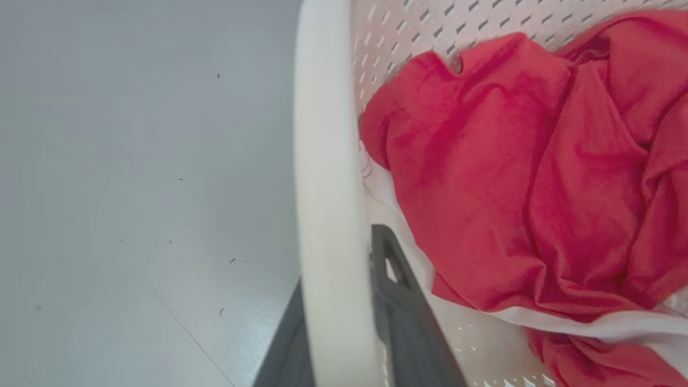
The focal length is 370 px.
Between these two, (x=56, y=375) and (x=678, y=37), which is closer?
(x=678, y=37)

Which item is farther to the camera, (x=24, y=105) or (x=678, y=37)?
(x=24, y=105)

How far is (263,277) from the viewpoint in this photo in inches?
8.50

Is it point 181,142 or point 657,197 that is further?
point 181,142

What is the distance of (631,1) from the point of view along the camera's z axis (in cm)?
16.6

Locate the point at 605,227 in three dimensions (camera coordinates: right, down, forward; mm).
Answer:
(128, 17, 167)

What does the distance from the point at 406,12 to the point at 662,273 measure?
0.165m

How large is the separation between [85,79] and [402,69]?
18.2cm

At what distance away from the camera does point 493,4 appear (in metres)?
0.161

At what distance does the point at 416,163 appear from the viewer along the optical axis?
0.201m

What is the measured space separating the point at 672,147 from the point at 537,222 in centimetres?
6.8

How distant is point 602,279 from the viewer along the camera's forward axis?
169 mm

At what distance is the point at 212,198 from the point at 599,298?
20.8 cm

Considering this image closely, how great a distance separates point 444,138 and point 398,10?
7.7 cm

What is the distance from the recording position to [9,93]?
0.207 m

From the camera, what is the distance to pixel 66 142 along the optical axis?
20.9 cm

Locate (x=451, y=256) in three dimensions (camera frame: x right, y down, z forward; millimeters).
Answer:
(59, 35, 195)

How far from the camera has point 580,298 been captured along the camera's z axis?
6.59 inches

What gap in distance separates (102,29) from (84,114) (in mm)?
52

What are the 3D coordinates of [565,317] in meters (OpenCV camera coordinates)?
(0.107, 0.060, 0.168)

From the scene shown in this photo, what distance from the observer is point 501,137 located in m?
0.192
